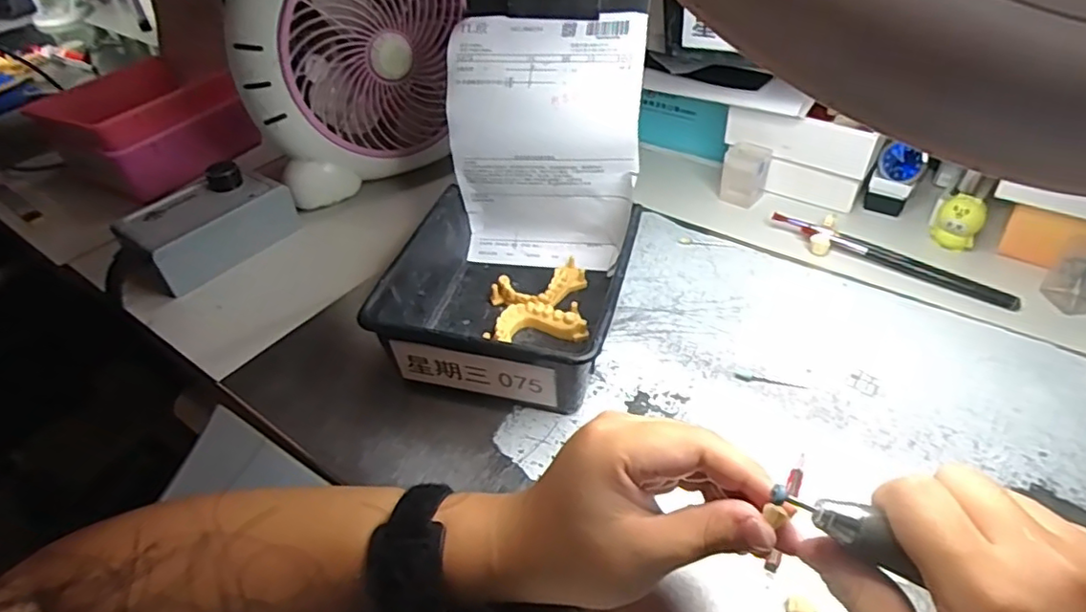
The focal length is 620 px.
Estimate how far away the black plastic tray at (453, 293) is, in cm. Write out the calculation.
Edges: (376, 282), (608, 331)
Physical size ≈ 17.8 cm
Apparent size = √((608 − 376)² + (331 − 282)²) = 237 px
Depth = focal length × physical size ÷ apparent size = 620 × 17.8 ÷ 237 = 46.6 cm
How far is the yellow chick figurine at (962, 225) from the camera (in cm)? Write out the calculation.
Edges: (960, 192), (960, 251)
Physical size ≈ 4.9 cm
Apparent size = 251 − 192 = 59 px
Depth = focal length × physical size ÷ apparent size = 620 × 4.9 ÷ 59 = 51.5 cm
